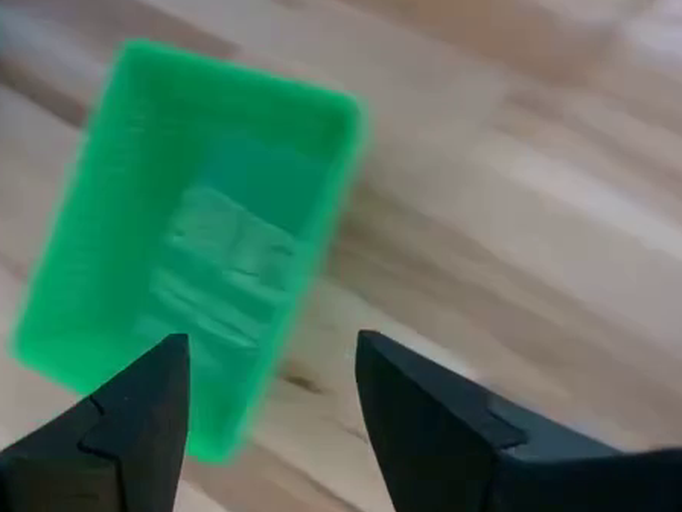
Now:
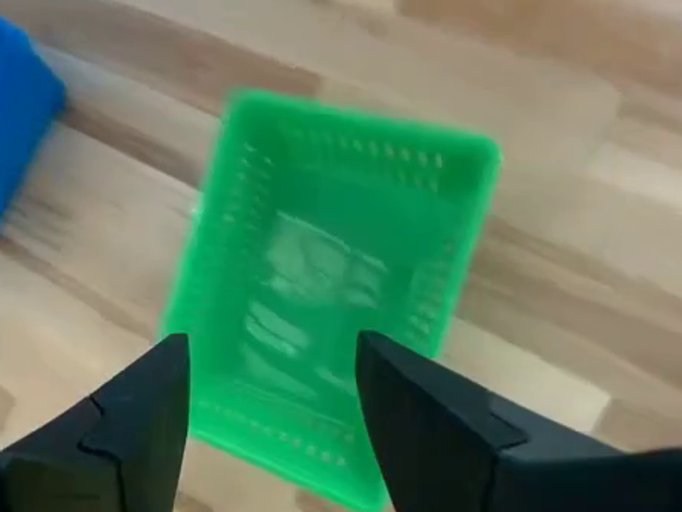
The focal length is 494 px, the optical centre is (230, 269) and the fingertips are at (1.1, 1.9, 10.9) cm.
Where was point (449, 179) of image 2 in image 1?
[324, 139]
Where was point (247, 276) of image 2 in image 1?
[146, 233]
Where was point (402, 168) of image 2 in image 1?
[281, 126]
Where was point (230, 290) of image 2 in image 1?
[127, 244]
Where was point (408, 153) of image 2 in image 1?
[284, 111]
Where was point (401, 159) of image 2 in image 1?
[279, 117]
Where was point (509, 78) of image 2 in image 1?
[402, 55]
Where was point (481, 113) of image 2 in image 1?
[374, 87]
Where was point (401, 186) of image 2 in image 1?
[287, 147]
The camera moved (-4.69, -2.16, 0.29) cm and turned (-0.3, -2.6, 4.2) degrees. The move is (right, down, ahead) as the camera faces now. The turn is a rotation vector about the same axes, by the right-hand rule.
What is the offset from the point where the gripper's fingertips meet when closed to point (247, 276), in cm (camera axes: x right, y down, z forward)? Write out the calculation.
In image 1: (146, 233)
Lens distortion: small
Corrected for the turn = (146, 233) rotated by (0.3, 2.6, -4.2) degrees = (166, 236)
Disparity in x = 166 − 247 = -81 px
Pixels from centre = 166 − 230 = -64 px
Depth = (focal length × move right − pixels from centre × move ahead) / disparity = (494 × (-4.69) − (-64) × 0.29) / (-81) = (-2316.86 − (-18.56)) / (-81) = -2298.3 / (-81) = 28.4 cm
Right of the camera = (x − centre x) × depth / focal length = (247 − 230) × 28.4 / 494 = 1.0 cm
Down from the camera = (y − centre y) × depth / focal length = (276 − 269) × 28.4 / 494 = 0.4 cm
Offset = (right, down, depth) − fingertips = (1.0, 0.4, 28.4) − (1.1, 1.9, 10.9) = (-0.1, -1.5, 17.5) cm
Between the fingers? no
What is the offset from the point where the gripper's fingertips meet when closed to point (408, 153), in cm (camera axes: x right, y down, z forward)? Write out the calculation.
In image 1: (284, 111)
Lens distortion: small
Corrected for the turn = (284, 111) rotated by (0.3, 2.6, -4.2) degrees = (295, 103)
Disparity in x = 295 − 408 = -113 px
Pixels from centre = 295 − 230 = 65 px
Depth = (focal length × move right − pixels from centre × move ahead) / disparity = (494 × (-4.69) − 65 × 0.29) / (-113) = (-2316.86 − 18.85) / (-113) = -2335.71 / (-113) = 20.7 cm
Right of the camera = (x − centre x) × depth / focal length = (408 − 230) × 20.7 / 494 = 7.5 cm
Down from the camera = (y − centre y) × depth / focal length = (153 − 269) × 20.7 / 494 = -4.9 cm
Offset = (right, down, depth) − fingertips = (7.5, -4.9, 20.7) − (1.1, 1.9, 10.9) = (6.4, -6.8, 9.8) cm
Between the fingers? no
